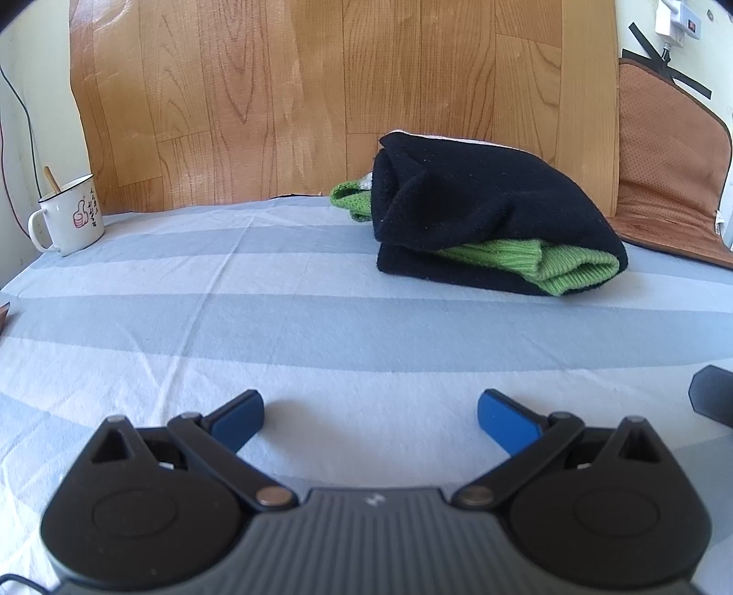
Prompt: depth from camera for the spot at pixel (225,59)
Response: about 30.3cm

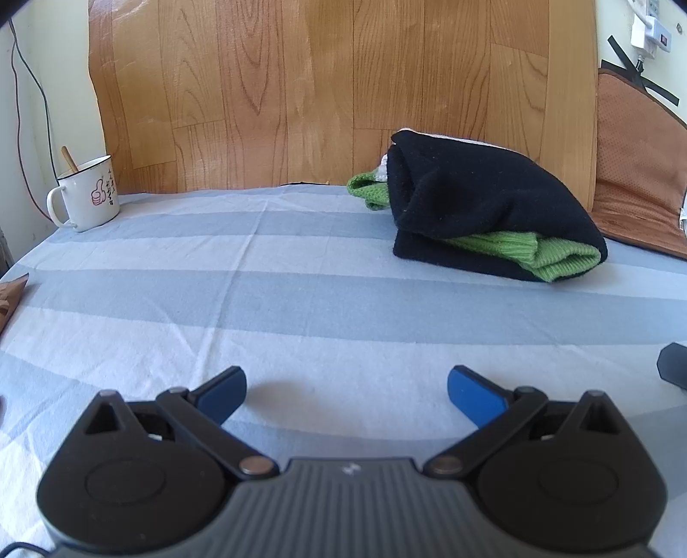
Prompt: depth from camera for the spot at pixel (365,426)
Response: about 13.5cm

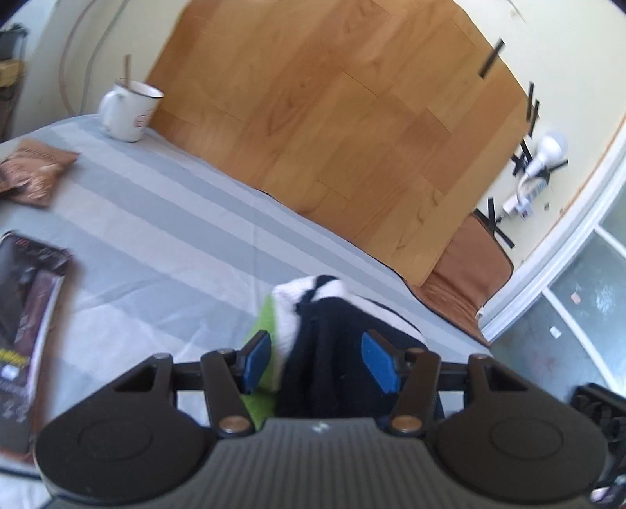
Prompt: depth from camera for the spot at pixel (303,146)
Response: about 53.9cm

